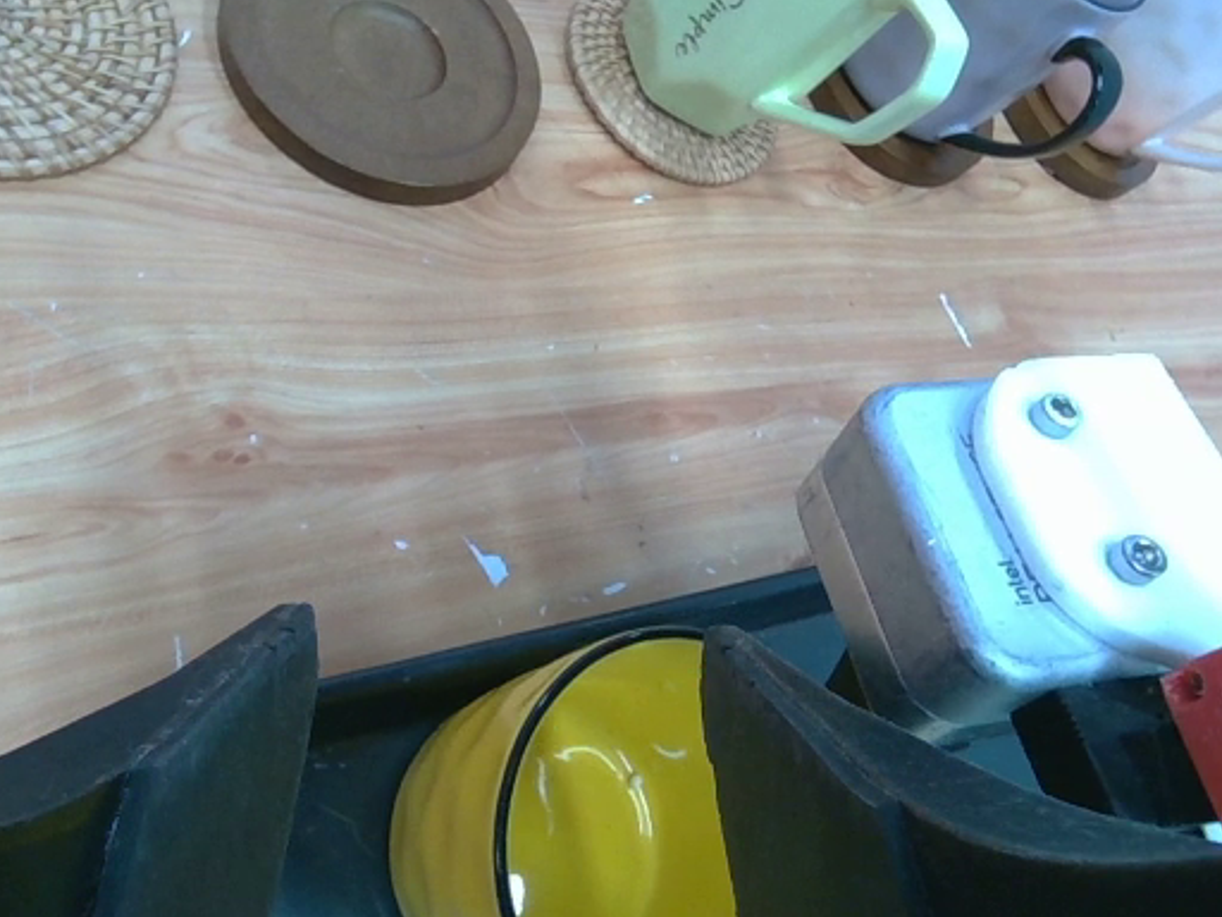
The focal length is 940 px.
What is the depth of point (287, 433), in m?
0.267
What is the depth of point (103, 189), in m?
0.266
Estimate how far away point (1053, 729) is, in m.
0.099
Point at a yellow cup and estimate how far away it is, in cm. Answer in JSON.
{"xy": [557, 844], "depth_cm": 25.7}
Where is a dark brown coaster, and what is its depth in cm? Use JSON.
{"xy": [383, 63], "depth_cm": 31.1}
